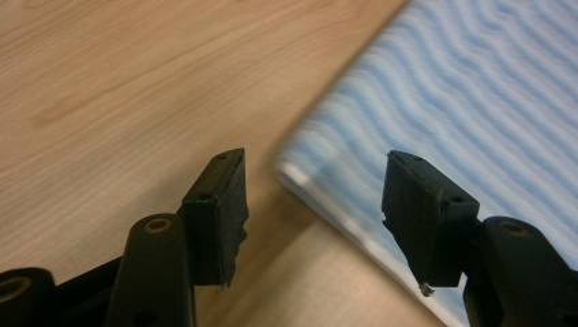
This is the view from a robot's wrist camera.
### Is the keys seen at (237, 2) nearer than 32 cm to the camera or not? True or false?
I can't spot any keys.

